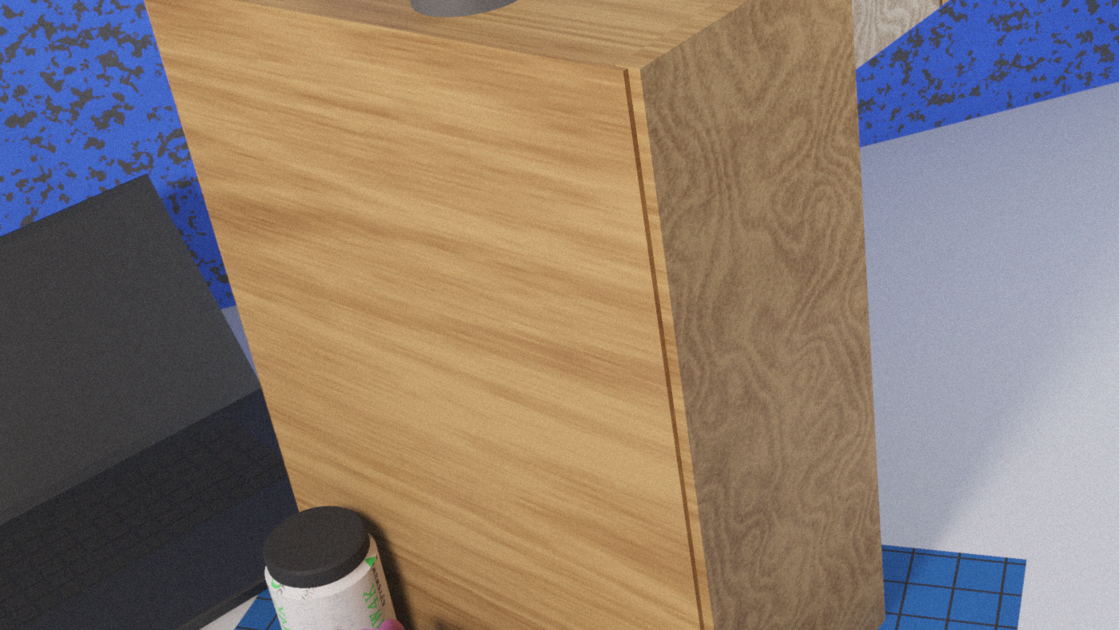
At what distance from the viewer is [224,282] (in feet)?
5.041

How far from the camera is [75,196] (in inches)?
57.35

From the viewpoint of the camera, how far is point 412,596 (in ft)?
3.519

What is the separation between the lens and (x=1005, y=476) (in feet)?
3.768

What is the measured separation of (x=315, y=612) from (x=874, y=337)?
0.565 m

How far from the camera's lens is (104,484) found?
4.252 feet

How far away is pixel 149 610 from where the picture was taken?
114.7 cm

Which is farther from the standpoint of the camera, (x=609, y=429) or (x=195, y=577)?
(x=195, y=577)

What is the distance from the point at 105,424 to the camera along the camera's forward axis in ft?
4.333

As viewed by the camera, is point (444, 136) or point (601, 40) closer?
point (601, 40)

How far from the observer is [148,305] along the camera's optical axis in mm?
1357

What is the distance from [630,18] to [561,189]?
8.9 centimetres

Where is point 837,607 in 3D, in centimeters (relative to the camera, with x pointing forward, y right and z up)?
(97.9, 17.6, -18.5)

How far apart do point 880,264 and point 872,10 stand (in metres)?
0.582

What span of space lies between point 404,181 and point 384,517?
0.963 ft

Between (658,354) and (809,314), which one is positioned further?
(809,314)

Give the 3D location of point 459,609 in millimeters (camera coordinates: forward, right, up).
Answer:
(1038, -67, -198)
